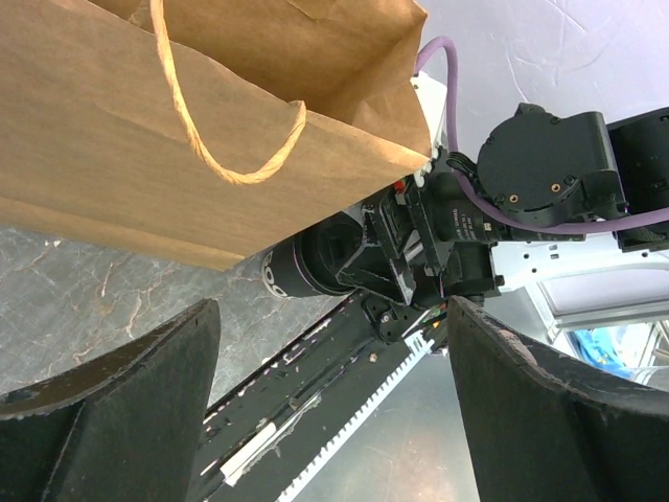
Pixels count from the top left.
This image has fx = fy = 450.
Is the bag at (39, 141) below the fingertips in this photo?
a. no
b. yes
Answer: a
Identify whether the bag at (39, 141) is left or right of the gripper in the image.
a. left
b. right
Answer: a
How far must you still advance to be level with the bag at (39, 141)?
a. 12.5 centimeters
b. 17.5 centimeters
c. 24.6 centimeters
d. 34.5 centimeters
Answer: a
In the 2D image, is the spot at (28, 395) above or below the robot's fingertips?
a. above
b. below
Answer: b
